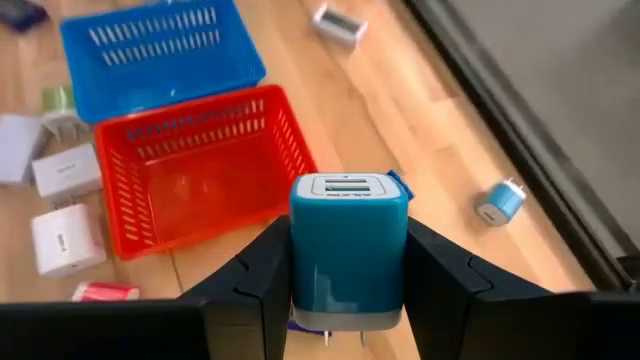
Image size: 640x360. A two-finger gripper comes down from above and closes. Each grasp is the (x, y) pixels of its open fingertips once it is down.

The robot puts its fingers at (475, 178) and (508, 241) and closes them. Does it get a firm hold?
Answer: Yes

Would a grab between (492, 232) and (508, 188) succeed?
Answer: Yes

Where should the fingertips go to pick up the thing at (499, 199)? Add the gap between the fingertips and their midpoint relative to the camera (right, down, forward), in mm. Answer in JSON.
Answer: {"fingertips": [[475, 189], [515, 222]], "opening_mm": 50, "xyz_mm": [180, 29, 329]}

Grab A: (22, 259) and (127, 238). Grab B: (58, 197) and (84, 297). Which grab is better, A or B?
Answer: B

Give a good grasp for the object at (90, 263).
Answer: [[70, 200], [81, 290]]

